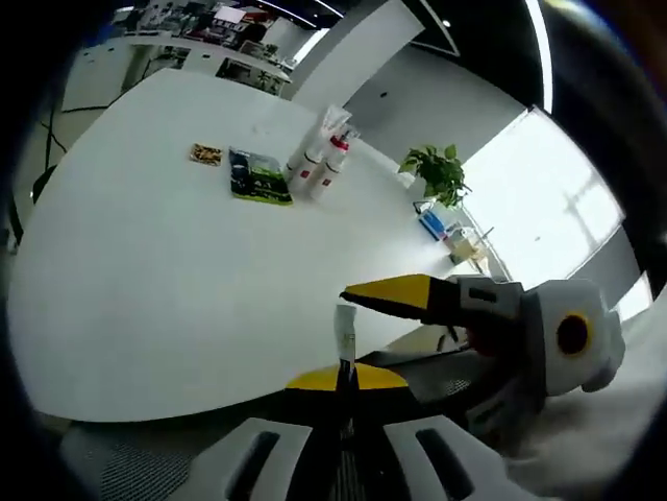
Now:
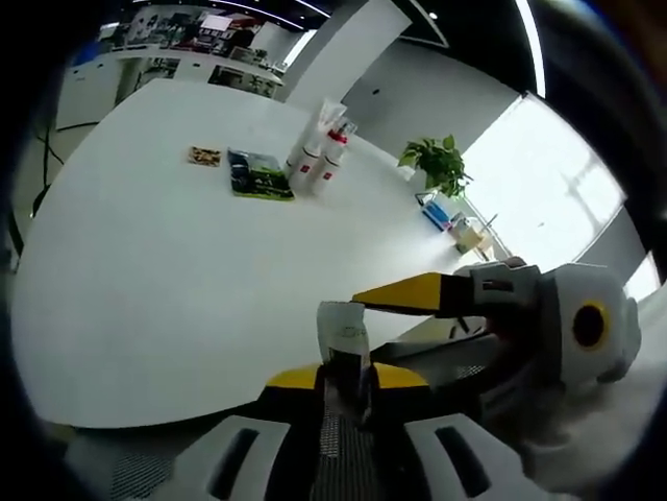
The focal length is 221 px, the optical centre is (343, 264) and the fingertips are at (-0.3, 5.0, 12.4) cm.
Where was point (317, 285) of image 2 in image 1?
[312, 288]
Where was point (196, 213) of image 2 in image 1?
[195, 213]
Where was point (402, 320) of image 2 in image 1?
[392, 325]
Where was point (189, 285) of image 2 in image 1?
[186, 285]
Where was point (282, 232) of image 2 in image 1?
[279, 236]
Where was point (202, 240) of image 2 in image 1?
[200, 241]
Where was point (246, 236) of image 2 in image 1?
[243, 239]
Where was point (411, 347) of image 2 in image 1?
[398, 356]
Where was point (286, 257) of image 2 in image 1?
[281, 261]
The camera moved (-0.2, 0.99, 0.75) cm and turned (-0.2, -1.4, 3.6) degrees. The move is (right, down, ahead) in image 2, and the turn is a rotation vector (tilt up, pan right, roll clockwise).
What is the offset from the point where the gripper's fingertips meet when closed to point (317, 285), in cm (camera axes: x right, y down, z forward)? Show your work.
In image 1: (312, 288)
Lens distortion: small
Without the rotation = (312, 288) rotated by (0.2, 1.4, -3.6) degrees = (319, 289)
Disparity in y = 289 - 285 = 4 px, too small to triangulate
Estimated depth: about 28.5 cm
Right of the camera = (x - centre x) * depth / focal length = (317 - 343) * 28.5 / 221 = -3.4 cm
Down from the camera = (y - centre y) * depth / focal length = (285 - 264) * 28.5 / 221 = 2.7 cm
Offset = (right, down, depth) - fingertips = (-3.4, 2.7, 28.5) - (-0.3, 5.0, 12.4) = (-3.1, -2.3, 16.1) cm
Between the fingers? no
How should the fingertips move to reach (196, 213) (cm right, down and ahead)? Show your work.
In image 1: (195, 213)
Lens distortion: too large to triangulate
Estimated depth: about 23.2 cm
Right of the camera: about -18.8 cm
Down from the camera: about -6.6 cm
Offset = (right, down, depth) - fingertips = (-18.8, -6.6, 23.2) - (-0.3, 5.0, 12.4) = (-18.5, -11.6, 10.8) cm
Between the fingers? no
